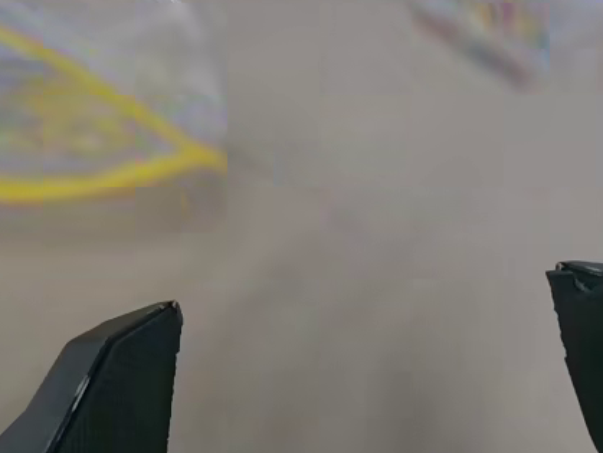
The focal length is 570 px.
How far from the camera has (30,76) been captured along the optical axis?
234 millimetres

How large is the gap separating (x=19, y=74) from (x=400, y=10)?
9.22 inches

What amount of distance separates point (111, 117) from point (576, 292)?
0.19 m

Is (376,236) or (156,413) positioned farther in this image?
(376,236)

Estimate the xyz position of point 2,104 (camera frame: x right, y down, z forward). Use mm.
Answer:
(-114, -47, 222)

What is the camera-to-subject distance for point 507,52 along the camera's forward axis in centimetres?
34.6

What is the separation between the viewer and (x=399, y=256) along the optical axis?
0.721 feet

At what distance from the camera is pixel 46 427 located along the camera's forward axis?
0.06 m

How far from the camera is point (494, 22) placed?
1.199 ft

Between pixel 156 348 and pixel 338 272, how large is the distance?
0.12 m

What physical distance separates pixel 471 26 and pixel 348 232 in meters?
0.20

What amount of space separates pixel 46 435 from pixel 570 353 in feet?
0.26

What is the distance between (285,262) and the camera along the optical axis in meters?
0.21

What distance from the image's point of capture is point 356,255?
216 mm

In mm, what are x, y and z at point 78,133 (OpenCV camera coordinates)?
(-85, -36, 222)

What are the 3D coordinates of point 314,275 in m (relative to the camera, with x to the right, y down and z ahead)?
(0.005, 0.018, 0.205)

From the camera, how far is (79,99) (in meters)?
0.23

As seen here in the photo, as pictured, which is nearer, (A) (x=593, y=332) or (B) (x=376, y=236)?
(A) (x=593, y=332)

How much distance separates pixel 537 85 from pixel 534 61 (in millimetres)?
16

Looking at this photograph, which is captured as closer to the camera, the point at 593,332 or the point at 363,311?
the point at 593,332

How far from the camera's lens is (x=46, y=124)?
0.22m
